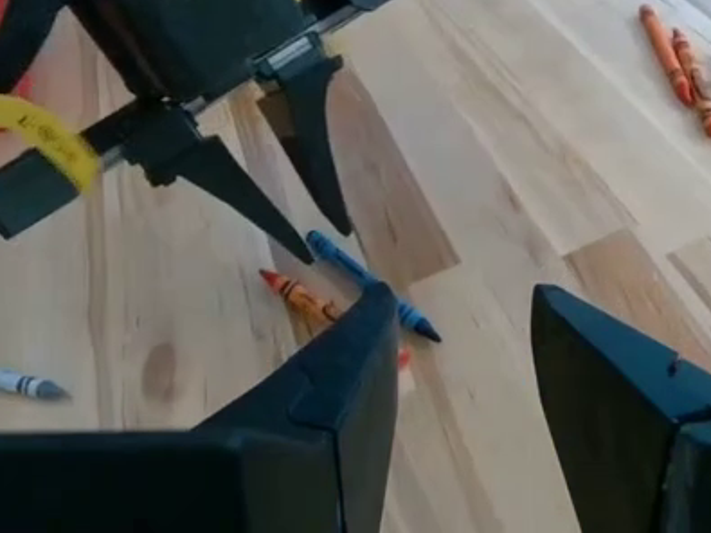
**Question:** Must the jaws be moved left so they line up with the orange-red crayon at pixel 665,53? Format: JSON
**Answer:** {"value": false}

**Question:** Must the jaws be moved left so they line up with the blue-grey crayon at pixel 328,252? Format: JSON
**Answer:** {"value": true}

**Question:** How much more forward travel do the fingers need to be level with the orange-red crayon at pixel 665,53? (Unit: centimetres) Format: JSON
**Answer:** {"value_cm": 27}

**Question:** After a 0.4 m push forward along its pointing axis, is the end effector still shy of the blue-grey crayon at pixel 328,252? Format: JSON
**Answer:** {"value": false}

